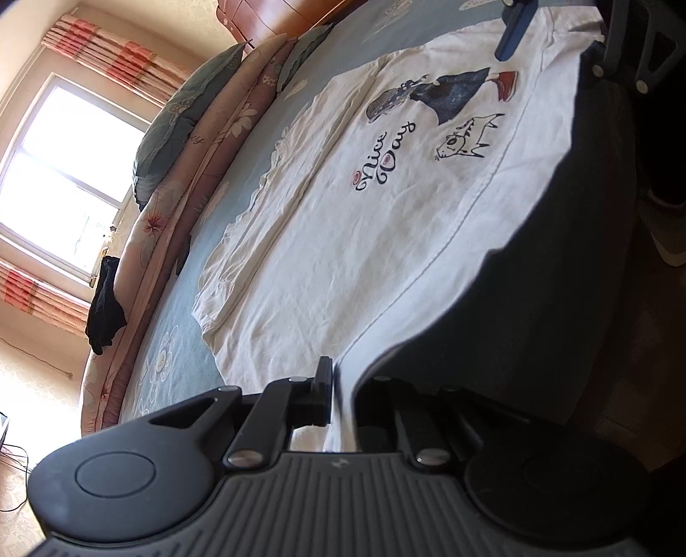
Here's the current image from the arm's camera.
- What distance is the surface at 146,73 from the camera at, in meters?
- Maybe 1.712 meters.
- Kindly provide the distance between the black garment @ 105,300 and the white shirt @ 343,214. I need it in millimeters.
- Close to 986 millimeters.
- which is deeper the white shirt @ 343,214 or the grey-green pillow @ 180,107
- The grey-green pillow lies farther out.
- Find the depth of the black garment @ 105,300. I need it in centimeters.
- Around 85.9 centimeters.
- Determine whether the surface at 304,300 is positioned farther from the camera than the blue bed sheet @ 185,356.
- no
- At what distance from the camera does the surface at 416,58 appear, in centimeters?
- I'd say 30.5 centimeters.
